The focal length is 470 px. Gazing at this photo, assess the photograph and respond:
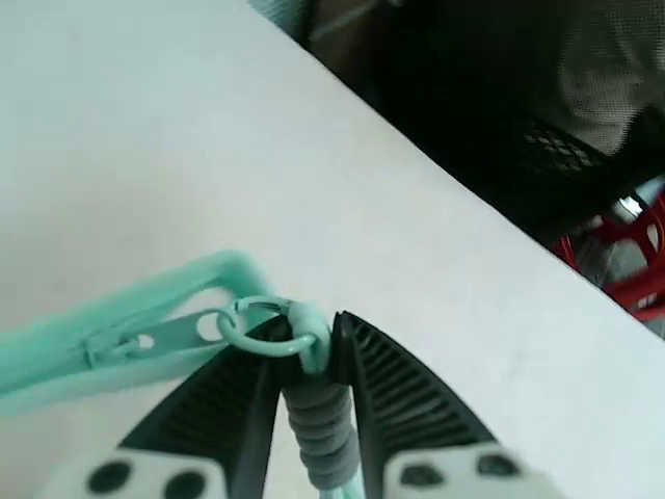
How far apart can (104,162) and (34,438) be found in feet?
0.596

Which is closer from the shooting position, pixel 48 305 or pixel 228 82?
pixel 48 305

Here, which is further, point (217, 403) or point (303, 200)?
point (303, 200)

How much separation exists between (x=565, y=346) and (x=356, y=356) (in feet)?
1.023

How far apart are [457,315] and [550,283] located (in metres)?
0.093

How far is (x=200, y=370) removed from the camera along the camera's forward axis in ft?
0.348

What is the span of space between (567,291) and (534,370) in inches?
3.11

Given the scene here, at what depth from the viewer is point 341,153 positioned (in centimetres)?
38.6

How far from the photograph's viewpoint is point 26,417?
26.0 centimetres

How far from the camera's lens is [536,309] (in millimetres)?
376

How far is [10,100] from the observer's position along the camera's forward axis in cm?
33.3

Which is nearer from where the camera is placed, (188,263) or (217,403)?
(217,403)

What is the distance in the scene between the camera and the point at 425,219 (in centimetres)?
38.1

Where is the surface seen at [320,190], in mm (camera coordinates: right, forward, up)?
(-18, 368, 47)

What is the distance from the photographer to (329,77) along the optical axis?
41.4cm

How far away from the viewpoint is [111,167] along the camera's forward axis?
1.092ft

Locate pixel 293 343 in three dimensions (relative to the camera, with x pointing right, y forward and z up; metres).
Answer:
(-0.013, 0.119, -0.024)
